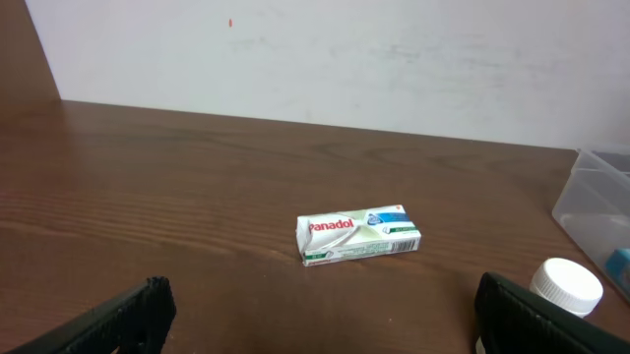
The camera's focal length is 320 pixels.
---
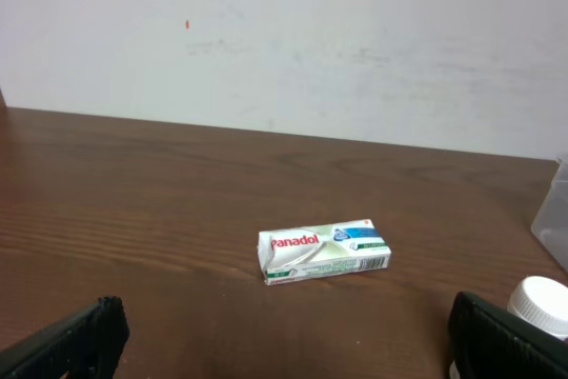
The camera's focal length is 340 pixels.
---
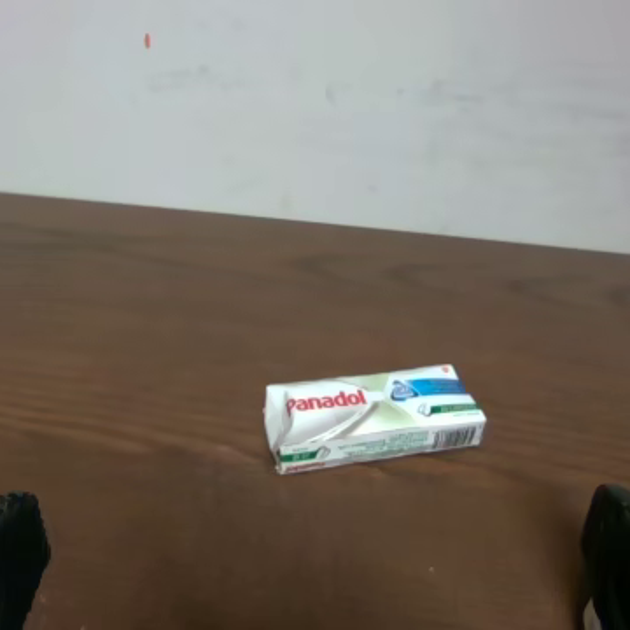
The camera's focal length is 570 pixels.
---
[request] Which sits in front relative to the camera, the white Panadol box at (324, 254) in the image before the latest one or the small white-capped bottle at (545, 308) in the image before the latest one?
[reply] The small white-capped bottle
